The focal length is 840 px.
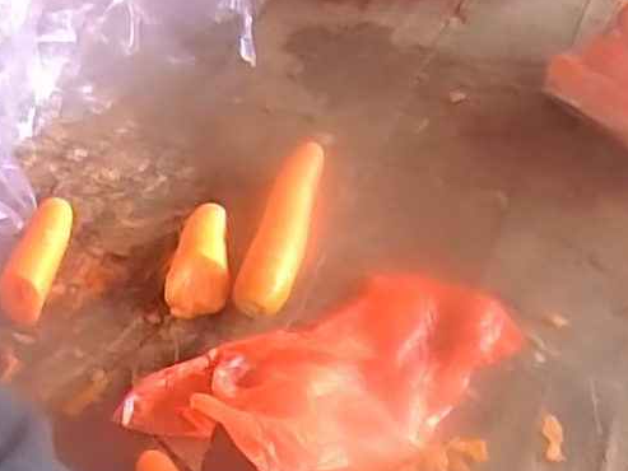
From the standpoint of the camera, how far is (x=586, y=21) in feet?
3.191

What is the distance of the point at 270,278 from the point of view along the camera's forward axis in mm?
627

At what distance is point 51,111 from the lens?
0.812 metres

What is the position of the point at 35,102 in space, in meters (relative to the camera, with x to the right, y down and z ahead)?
(-0.268, -0.128, 0.795)

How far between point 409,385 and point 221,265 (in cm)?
16.8

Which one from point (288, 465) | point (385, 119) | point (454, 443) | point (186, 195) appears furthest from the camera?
point (385, 119)

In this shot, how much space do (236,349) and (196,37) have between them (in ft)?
1.389

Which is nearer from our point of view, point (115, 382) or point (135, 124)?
point (115, 382)

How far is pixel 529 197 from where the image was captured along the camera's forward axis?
746mm

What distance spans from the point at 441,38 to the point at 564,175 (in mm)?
250

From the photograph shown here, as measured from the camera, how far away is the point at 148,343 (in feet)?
2.040

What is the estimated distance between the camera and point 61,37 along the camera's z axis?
818mm

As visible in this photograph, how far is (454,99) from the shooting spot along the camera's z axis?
847mm

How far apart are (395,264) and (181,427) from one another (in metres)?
0.225

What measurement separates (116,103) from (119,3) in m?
0.099

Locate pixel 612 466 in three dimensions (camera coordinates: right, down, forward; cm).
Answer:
(19.2, 14.9, 54.9)

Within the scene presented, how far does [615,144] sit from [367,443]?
16.07 inches

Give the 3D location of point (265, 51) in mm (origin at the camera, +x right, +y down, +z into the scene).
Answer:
(-52, -197, 898)

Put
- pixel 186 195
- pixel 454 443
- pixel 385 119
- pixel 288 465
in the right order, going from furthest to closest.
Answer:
pixel 385 119, pixel 186 195, pixel 454 443, pixel 288 465

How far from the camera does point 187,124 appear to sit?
824 millimetres

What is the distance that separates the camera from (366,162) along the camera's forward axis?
2.588 ft

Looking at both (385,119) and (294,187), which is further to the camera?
(385,119)

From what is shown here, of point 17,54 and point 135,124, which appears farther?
point 135,124
